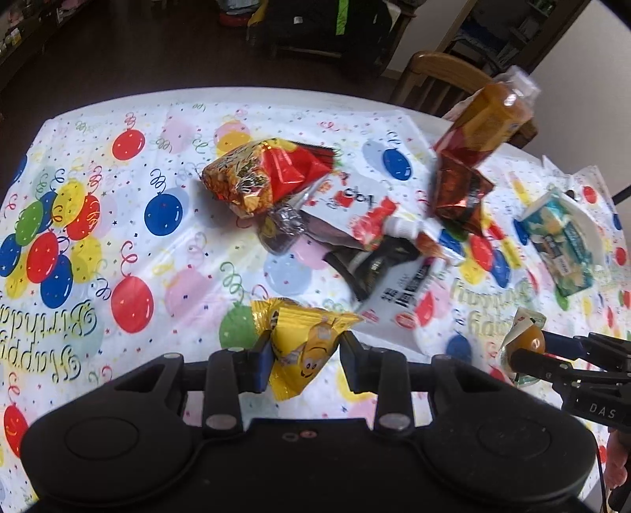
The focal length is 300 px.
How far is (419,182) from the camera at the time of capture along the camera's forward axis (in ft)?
1.120

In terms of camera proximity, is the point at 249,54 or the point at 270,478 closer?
the point at 270,478

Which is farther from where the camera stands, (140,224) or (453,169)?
(453,169)

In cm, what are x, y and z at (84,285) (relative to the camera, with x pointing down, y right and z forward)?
(1.5, -19.8, 20.4)

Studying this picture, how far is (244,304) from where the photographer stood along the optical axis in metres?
0.237

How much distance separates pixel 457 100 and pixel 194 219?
0.790 meters

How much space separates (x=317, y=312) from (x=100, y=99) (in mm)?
1771

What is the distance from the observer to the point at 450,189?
305 mm

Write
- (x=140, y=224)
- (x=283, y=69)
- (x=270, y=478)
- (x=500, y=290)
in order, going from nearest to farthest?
1. (x=270, y=478)
2. (x=140, y=224)
3. (x=500, y=290)
4. (x=283, y=69)

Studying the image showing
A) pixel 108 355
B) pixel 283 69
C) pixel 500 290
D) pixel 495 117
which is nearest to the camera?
pixel 108 355

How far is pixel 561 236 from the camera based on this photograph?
0.319 metres

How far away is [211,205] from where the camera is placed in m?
0.262

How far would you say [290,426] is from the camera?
58mm

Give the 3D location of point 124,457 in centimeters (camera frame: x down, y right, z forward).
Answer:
(3.8, -3.7, 4.1)

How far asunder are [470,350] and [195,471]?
0.306 m

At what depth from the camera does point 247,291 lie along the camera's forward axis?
0.794ft

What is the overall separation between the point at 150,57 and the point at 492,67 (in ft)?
9.920

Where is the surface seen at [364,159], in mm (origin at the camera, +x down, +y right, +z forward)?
(-130, 66, 332)

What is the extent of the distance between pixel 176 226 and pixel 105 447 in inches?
9.08

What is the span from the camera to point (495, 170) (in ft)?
1.350

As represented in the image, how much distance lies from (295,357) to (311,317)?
2.1 centimetres

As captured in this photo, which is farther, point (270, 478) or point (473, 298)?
point (473, 298)

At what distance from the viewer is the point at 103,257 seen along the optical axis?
0.217m
